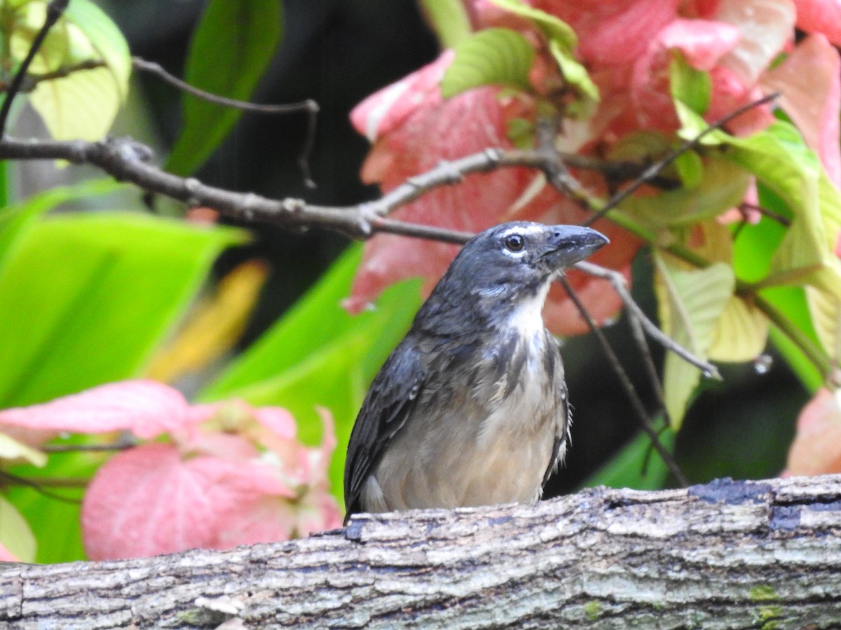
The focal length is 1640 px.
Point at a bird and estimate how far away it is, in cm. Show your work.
Pixel: (472, 382)
Edges: (407, 508), (554, 226)
Size in pixels = √((554 - 407)² + (508 - 226)²) = 318 px
Real size ≈ 10.4 cm
Distance from the camera = focal length × real size / size in pixels = 1640 × 10.4 / 318 = 53.6 cm
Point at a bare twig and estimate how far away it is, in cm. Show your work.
Pixel: (626, 386)
Edges: (564, 277), (684, 487)
Size in pixels = √((684 - 564)² + (487 - 277)²) = 242 px
Real size ≈ 7.6 cm
Distance from the camera = focal length × real size / size in pixels = 1640 × 7.6 / 242 = 51.5 cm
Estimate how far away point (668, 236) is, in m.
0.525
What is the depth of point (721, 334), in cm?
51.7
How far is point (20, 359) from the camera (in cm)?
64.8
